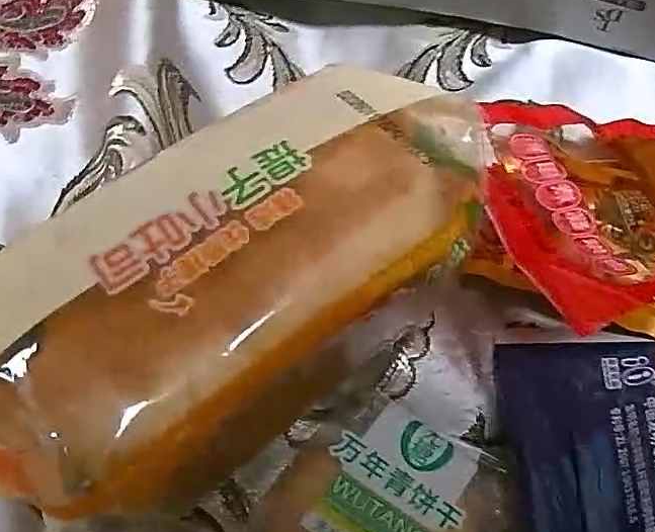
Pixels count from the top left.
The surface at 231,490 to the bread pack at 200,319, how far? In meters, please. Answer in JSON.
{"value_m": 0.062}
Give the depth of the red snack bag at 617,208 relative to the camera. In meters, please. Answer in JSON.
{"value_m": 0.198}
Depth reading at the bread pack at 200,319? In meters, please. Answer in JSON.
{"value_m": 0.133}
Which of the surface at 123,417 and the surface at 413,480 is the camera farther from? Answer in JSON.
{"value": "surface at 413,480"}
